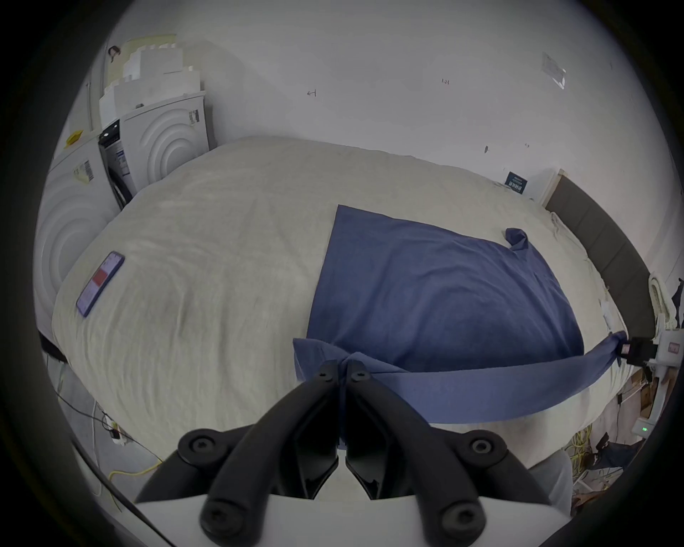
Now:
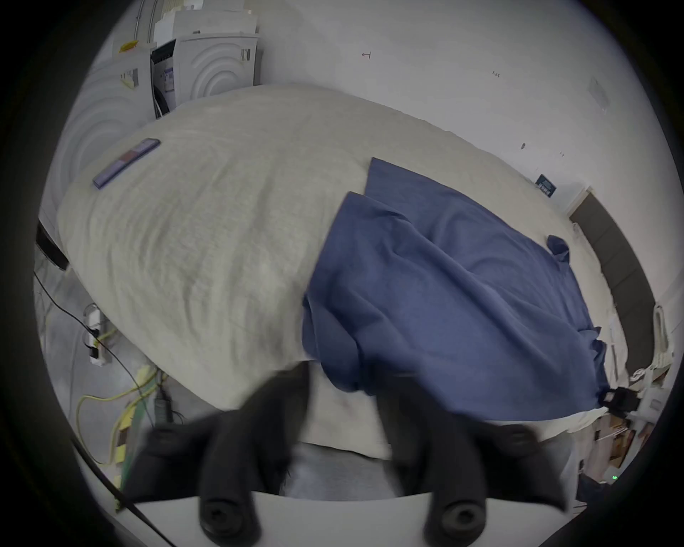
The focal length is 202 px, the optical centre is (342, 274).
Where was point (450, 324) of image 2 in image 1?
hidden
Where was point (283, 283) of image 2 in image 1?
hidden
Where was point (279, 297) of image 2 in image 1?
hidden
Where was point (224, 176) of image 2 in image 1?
[185, 320]
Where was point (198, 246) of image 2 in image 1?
[187, 404]
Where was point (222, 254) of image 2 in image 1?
[207, 411]
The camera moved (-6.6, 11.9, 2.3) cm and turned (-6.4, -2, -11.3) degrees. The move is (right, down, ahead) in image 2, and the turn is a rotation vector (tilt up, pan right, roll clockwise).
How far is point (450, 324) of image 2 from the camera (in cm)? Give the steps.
Same point in image 1: hidden, so can't triangulate
Estimated depth ≈ 15.9 cm
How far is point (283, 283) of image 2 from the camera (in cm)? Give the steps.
Same point in image 1: hidden, so can't triangulate
Estimated depth ≈ 15.2 cm
